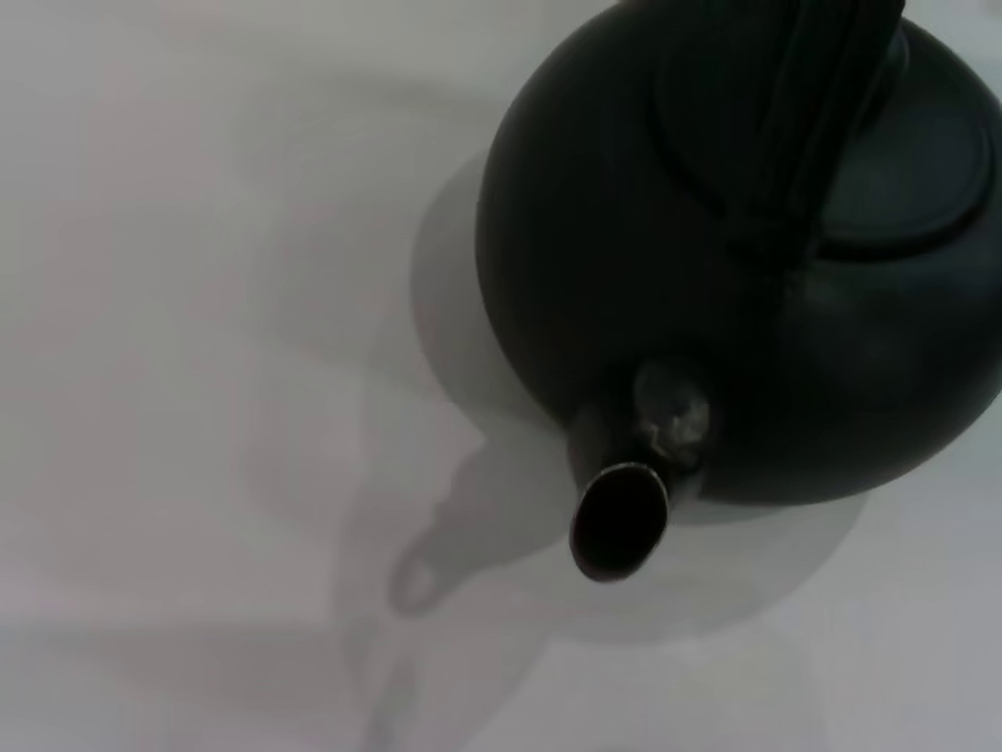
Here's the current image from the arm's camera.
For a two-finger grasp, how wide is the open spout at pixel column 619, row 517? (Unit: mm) 24 millimeters
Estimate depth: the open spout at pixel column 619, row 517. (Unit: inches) 6.2 inches
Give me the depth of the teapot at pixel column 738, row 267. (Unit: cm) 18.8 centimeters
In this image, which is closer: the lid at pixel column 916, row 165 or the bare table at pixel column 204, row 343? The lid
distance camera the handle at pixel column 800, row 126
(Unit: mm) 159 millimeters
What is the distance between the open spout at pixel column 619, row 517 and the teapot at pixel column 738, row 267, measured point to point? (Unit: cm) 6.2 centimeters
